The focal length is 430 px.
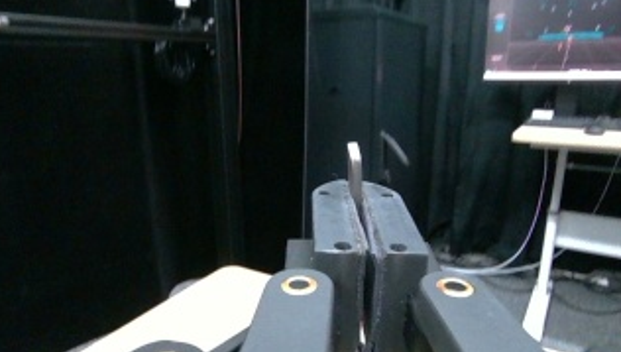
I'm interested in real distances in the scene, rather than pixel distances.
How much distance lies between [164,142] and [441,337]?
1.479 m

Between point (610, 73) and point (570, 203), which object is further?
point (570, 203)

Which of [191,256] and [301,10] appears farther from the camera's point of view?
[191,256]

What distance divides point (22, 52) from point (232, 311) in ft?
2.956

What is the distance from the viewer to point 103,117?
1.251 m

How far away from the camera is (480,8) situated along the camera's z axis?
1.868m

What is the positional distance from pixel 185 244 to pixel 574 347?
55.36 inches

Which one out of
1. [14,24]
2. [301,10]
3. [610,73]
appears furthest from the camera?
[610,73]

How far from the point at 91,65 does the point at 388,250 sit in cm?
133.7

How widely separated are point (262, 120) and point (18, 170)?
2.454 feet

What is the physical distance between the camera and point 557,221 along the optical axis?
1.627 metres

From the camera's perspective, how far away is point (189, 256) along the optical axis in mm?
1597

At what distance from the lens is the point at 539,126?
1.425 m

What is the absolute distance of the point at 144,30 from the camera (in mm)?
1263

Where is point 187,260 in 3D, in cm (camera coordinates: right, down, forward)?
(-45.9, 31.7, 159.4)

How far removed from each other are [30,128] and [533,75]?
1.663m

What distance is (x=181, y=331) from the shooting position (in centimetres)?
55.2

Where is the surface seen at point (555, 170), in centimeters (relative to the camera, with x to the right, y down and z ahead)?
(101.8, -2.4, 175.8)

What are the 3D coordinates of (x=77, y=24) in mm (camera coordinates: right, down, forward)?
(-594, -386, 1101)

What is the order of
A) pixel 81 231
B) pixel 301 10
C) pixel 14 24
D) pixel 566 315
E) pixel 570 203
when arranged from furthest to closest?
pixel 570 203 > pixel 566 315 > pixel 301 10 > pixel 81 231 > pixel 14 24

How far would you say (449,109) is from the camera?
6.716 feet

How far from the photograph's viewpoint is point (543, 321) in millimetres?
1519
